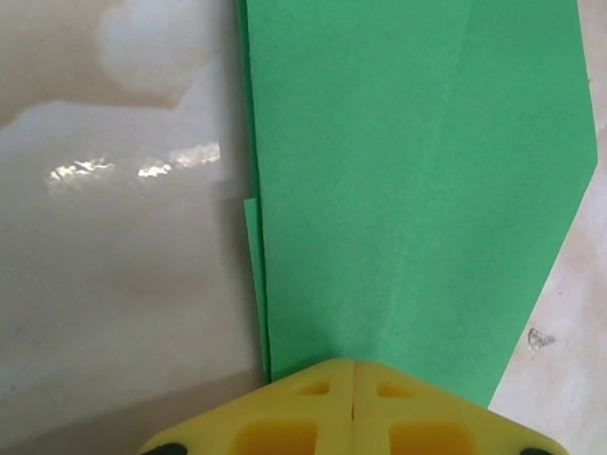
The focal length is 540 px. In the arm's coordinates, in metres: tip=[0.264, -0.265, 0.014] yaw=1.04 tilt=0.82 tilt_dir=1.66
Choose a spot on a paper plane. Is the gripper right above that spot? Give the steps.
Paper plane: at (414, 133)
Spot straight below the gripper: (341, 383)
Gap right in the image: about 0.016 m
Gap up in the image: about 0.046 m
Image right, in the arm's axes = (cos(yaw), sin(yaw)) = (cos(1.04), sin(1.04)) = (0.506, 0.862)
Image up, in the arm's axes = (-sin(yaw), cos(yaw)) = (-0.862, 0.506)
Move = gap right * image right + gap up * image up = 0.016 * (0.506, 0.862) + 0.046 * (-0.862, 0.506) = (-0.032, 0.037) m
Target = tip + move = (0.264, -0.265) + (-0.032, 0.037) = (0.232, -0.228) m
Distance to move = sqrt((-0.032)^2 + 0.037^2) = 0.049 m
Lined up (within 0.02 m)? 0.049 >= 0.02, so no
